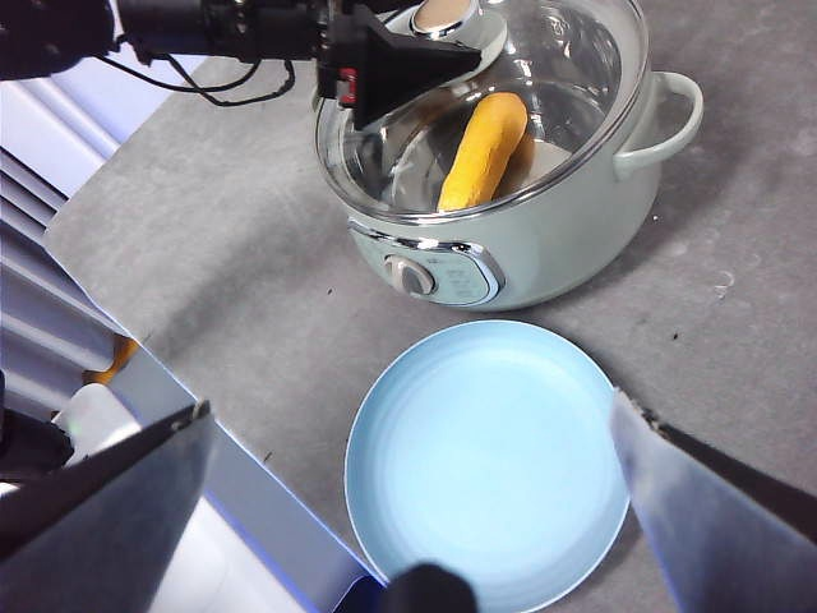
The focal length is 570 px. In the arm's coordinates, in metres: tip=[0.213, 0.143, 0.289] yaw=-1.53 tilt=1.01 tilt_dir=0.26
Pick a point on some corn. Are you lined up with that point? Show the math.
Corn: pixel (483, 151)
Spot straight below the gripper: (555, 592)
Gap right in the picture: about -0.008 m
Gap up in the picture: about 0.293 m
Picture right, in the arm's axes = (cos(yaw), sin(yaw)) = (cos(-1.53), sin(-1.53)) = (0.041, -0.999)
Picture up, in the arm's axes = (-sin(yaw), cos(yaw)) = (0.999, 0.041)
Move = gap right * picture right + gap up * picture up = -0.008 * (0.041, -0.999) + 0.293 * (0.999, 0.041) = (0.292, 0.020) m
Target = tip + move = (0.213, 0.143) + (0.292, 0.020) = (0.505, 0.163) m
Distance to move = sqrt(0.292^2 + 0.020^2) = 0.293 m
Lined up (within 0.02 m)? 0.293 >= 0.02, so no
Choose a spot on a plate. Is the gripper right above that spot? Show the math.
Plate: pixel (488, 462)
Spot straight below the gripper: (555, 592)
Gap right in the picture: about -0.038 m
Gap up in the picture: about 0.085 m
Picture right, in the arm's axes = (cos(yaw), sin(yaw)) = (cos(-1.53), sin(-1.53)) = (0.041, -0.999)
Picture up, in the arm's axes = (-sin(yaw), cos(yaw)) = (0.999, 0.041)
Move = gap right * picture right + gap up * picture up = -0.038 * (0.041, -0.999) + 0.085 * (0.999, 0.041) = (0.083, 0.041) m
Target = tip + move = (0.213, 0.143) + (0.083, 0.041) = (0.296, 0.184) m
Distance to move = sqrt(0.083^2 + 0.041^2) = 0.093 m
Lined up (within 0.02 m)? 0.093 >= 0.02, so no
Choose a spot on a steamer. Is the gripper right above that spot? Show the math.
Steamer: pixel (536, 243)
Spot straight below the gripper: (555, 592)
Gap right in the picture: about 0.023 m, ignoring height (the point only appears left of the landing spot because of the viewpoint)
Gap up in the picture: about 0.190 m
Picture right, in the arm's axes = (cos(yaw), sin(yaw)) = (cos(-1.53), sin(-1.53)) = (0.041, -0.999)
Picture up, in the arm's axes = (-sin(yaw), cos(yaw)) = (0.999, 0.041)
Move = gap right * picture right + gap up * picture up = 0.023 * (0.041, -0.999) + 0.190 * (0.999, 0.041) = (0.191, -0.015) m
Target = tip + move = (0.213, 0.143) + (0.191, -0.015) = (0.404, 0.128) m
Distance to move = sqrt(0.191^2 + (-0.015)^2) = 0.192 m
Lined up (within 0.02 m)? 0.192 >= 0.02, so no
